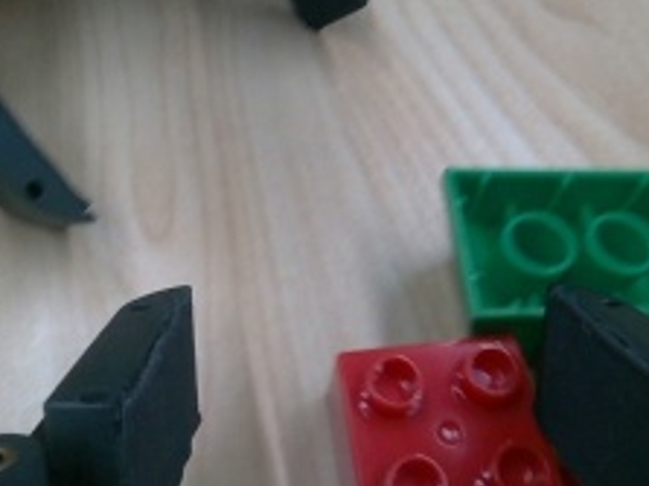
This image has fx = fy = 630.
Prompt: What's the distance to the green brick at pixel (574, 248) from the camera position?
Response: 3.9 inches

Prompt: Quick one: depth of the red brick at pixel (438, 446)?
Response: 3.8 inches

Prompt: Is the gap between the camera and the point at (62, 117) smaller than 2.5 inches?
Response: no

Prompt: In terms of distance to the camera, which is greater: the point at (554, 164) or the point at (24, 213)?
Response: the point at (554, 164)

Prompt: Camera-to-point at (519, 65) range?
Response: 6.8 inches

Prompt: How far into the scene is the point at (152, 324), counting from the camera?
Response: 3.2 inches

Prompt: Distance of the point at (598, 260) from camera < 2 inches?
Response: no

